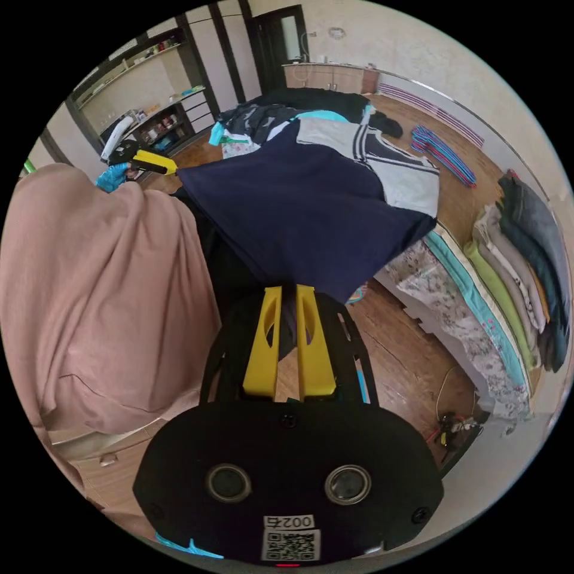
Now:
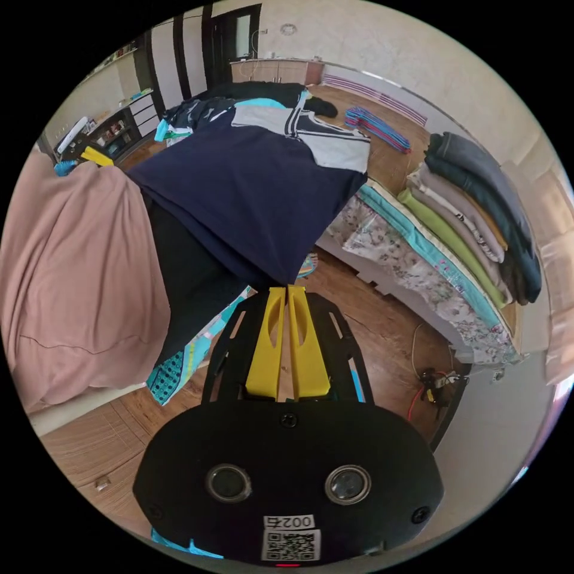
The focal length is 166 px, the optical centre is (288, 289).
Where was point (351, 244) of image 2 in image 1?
[406, 285]
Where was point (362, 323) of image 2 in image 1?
[399, 360]
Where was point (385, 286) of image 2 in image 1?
[430, 326]
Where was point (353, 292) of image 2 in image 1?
[396, 326]
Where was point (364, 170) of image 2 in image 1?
[434, 214]
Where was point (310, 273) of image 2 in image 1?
[357, 301]
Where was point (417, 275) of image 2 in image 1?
[463, 327]
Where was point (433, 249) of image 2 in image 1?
[485, 308]
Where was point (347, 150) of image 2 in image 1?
[417, 186]
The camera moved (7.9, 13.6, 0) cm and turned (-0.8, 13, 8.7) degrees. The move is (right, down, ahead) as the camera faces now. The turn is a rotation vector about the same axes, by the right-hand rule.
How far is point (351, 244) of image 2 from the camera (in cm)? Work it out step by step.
Same point in image 1: (406, 285)
Lens distortion: too large to triangulate
Depth ~ 87.0 cm
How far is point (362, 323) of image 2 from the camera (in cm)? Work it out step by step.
Same point in image 1: (399, 360)
Lens distortion: too large to triangulate
Depth ~ 123.6 cm
